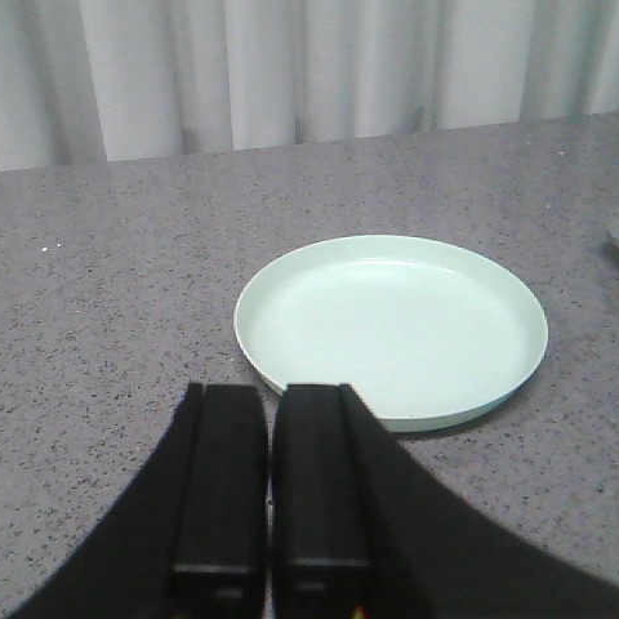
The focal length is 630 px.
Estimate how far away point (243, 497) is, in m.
0.084
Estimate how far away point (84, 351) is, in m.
0.404
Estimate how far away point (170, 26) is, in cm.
64.2
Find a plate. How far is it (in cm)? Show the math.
Pixel: (433, 332)
Endpoints: (251, 281), (531, 373)
Size in pixels = sqrt((531 - 251)^2 + (373 - 281)^2) = 295 px
True size ≈ 18.3 cm
Depth = focal length * true size / size in pixels = 630 * 18.3 / 295 = 39.1 cm
